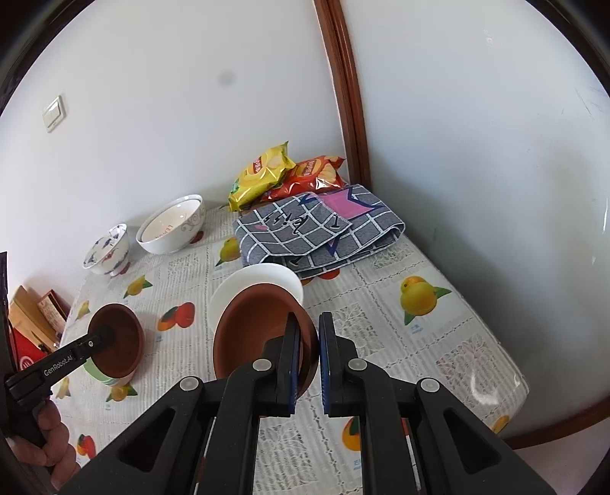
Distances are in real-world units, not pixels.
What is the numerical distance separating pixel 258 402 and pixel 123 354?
186mm

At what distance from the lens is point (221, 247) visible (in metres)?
0.448

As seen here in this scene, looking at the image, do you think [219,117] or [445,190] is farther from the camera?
[219,117]

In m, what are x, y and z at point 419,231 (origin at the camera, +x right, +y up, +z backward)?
(0.270, 0.070, -0.530)

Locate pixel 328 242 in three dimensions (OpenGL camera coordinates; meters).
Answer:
(0.030, 0.027, -0.373)

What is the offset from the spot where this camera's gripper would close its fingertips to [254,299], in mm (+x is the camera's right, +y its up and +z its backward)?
(-31, 15, 4)

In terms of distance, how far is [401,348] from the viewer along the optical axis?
0.809ft

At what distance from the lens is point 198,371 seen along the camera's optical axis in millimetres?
267

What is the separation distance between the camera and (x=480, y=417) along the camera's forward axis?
15.8 centimetres

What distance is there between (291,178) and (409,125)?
287 millimetres

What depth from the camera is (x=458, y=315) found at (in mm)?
256

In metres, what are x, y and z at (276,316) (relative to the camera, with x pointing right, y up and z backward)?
(-0.018, -0.031, -0.125)

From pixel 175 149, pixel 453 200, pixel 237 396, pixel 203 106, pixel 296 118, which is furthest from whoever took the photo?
pixel 296 118

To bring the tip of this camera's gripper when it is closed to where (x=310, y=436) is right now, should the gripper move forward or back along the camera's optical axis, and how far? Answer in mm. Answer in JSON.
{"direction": "forward", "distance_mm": 64}

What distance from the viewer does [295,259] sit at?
1.182 ft

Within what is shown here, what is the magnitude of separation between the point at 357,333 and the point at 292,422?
0.131 meters

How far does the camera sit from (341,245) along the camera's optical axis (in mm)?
365

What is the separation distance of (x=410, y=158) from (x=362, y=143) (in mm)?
193

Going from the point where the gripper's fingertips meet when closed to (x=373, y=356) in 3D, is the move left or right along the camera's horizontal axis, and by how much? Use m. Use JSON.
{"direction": "right", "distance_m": 0.072}

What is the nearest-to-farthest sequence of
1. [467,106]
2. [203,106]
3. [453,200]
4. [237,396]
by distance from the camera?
1. [237,396]
2. [467,106]
3. [453,200]
4. [203,106]

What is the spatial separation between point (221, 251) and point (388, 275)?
1.029ft

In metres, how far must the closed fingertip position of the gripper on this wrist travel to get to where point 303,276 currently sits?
0.221

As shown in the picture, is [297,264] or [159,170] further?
[159,170]

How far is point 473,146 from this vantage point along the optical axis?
277mm

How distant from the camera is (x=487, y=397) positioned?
171 mm

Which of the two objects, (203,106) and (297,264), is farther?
(203,106)

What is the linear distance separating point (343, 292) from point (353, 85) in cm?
52.6
